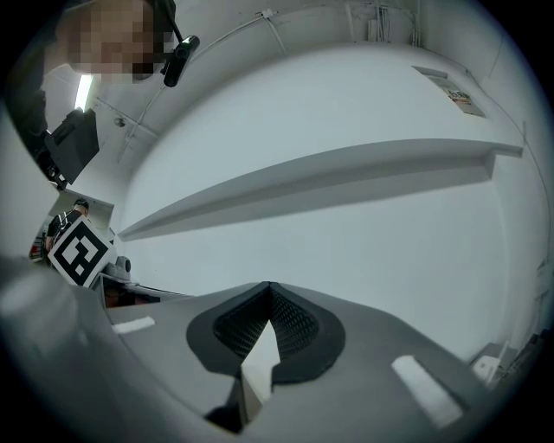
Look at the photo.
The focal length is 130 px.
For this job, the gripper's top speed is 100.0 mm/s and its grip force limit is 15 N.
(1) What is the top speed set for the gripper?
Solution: The gripper's top speed is set to 100.0 mm/s.
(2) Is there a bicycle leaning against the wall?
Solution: No, there is no bicycle in view.
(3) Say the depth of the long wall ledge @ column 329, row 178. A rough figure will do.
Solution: 0.54 metres.
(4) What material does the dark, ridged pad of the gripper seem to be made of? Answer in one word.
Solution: Rubber
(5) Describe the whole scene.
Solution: A wide fisheye view shows a gripper in the foreground in front of a large pale wall with a long ledge running across it. On the left are a square black-and-white marker and people, one of them close to the camera with a blurred-out face. Pipes or cables run along the ceiling, and a picture or poster hangs high on the right.
